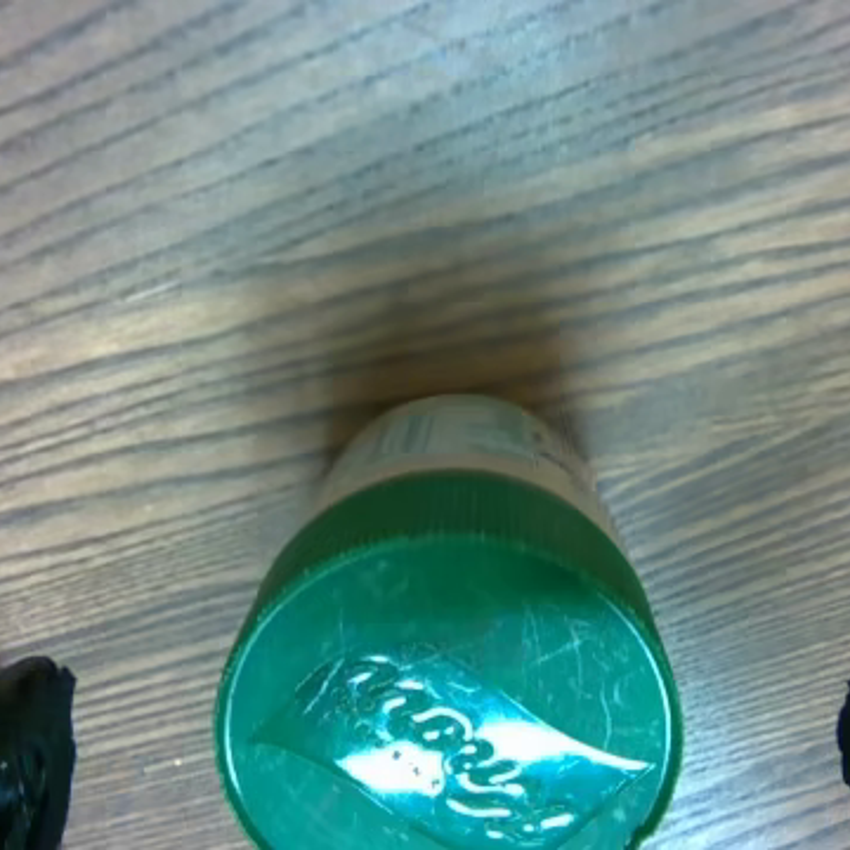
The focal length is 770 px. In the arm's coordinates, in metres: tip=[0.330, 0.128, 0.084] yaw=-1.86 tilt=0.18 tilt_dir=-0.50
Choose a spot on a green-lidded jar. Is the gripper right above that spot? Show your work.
Green-lidded jar: at (449, 697)
Going straight down, the gripper lands at: (473, 676)
Offset right in the image: about -0.003 m
Offset up in the image: about -0.003 m
Image right, in the arm's axes = (cos(yaw), sin(yaw)) = (cos(-1.86), sin(-1.86)) = (-0.285, -0.958)
Image up, in the arm's axes = (-sin(yaw), cos(yaw)) = (0.958, -0.285)
Move = offset right * image right + offset up * image up = -0.003 * (-0.285, -0.958) + (-0.003) * (0.958, -0.285) = (-0.002, 0.004) m
Goal = tip + move = (0.330, 0.128) + (-0.002, 0.004) = (0.328, 0.132) m
Distance to move = sqrt((-0.002)^2 + 0.004^2) = 0.004 m
Lined up (within 0.02 m)? 0.004 < 0.02, so yes
